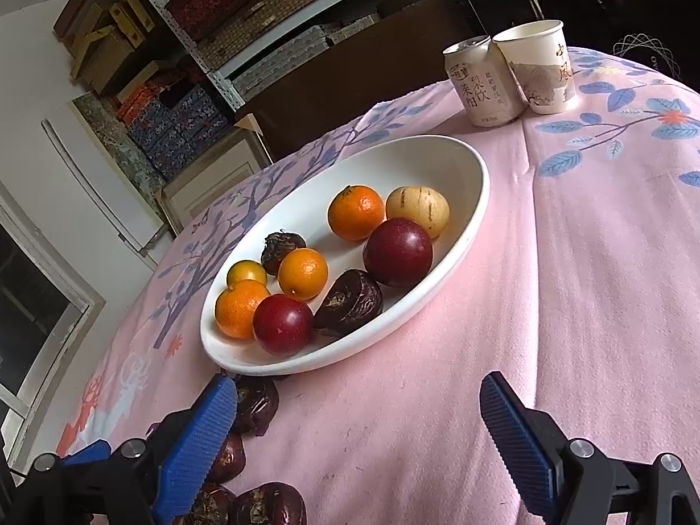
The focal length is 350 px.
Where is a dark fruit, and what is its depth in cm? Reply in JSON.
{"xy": [400, 248], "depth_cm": 18.8}
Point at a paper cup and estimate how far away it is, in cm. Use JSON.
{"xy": [535, 53], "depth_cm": 23.0}
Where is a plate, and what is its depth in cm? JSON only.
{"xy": [444, 163], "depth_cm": 26.9}
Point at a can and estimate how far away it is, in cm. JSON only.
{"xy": [478, 71], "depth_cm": 27.7}
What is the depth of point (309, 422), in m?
0.191
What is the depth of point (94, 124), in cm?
116.7
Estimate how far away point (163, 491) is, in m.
0.060
